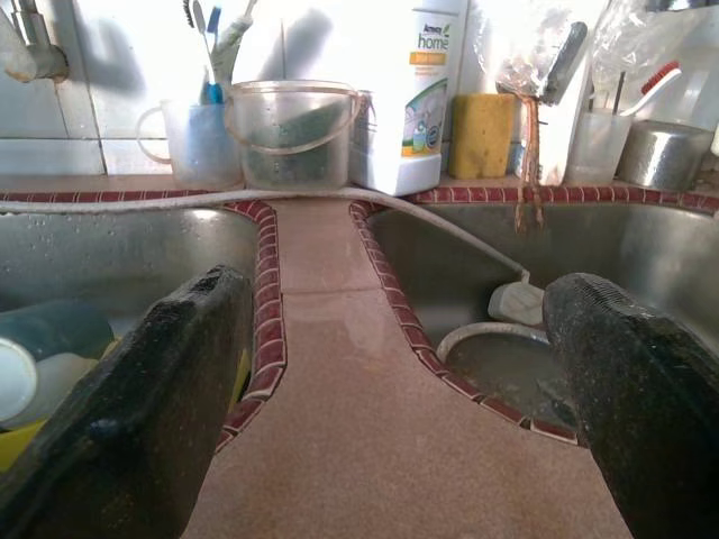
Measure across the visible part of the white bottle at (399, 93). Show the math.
Real span ≈ 8.1 cm
Opposite edges: (360, 87), (446, 100)
Span in the image = √((446 - 360)² + (100 - 87)²) = 87 px
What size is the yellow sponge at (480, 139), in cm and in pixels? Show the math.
Real span ≈ 8.6 cm
Opposite edges: (477, 177), (485, 94)
Span in the image = √((485 - 477)² + (177 - 94)²) = 83 px
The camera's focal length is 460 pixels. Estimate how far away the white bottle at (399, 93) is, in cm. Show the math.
Distance from the camera = focal length × real span / span in the image = 460 × 8.1 / 87 = 42.8 cm
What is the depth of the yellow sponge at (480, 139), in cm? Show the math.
Distance from the camera = focal length × real span / span in the image = 460 × 8.6 / 83 = 47.7 cm
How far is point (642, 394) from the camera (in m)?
0.07
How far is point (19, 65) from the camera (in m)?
0.36
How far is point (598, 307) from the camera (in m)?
0.08
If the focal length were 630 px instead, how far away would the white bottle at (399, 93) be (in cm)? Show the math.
Distance from the camera = focal length × real span / span in the image = 630 × 8.1 / 87 = 58.7 cm
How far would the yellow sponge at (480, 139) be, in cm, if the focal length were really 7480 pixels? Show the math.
Distance from the camera = focal length × real span / span in the image = 7480 × 8.6 / 83 = 775.0 cm
